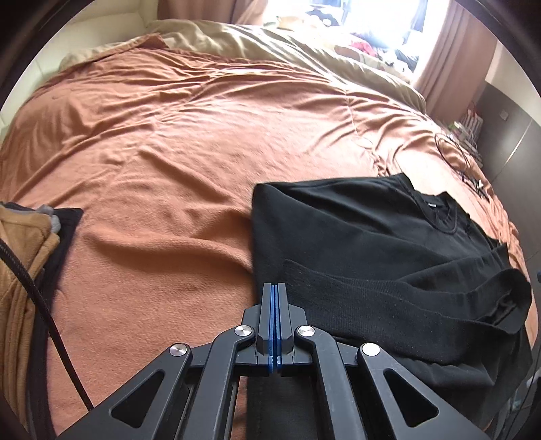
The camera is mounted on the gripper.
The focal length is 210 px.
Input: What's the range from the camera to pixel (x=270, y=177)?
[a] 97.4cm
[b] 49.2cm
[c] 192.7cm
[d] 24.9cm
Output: [d]
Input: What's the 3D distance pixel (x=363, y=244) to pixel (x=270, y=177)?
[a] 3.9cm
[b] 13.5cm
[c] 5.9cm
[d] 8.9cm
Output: [b]
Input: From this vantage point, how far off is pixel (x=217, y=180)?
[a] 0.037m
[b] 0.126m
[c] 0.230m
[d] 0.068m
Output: [c]
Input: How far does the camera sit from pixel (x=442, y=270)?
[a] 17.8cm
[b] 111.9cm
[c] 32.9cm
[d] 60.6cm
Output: [a]
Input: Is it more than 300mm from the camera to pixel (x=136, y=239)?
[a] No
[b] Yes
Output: [a]
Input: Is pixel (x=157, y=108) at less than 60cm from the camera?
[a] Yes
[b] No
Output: [a]
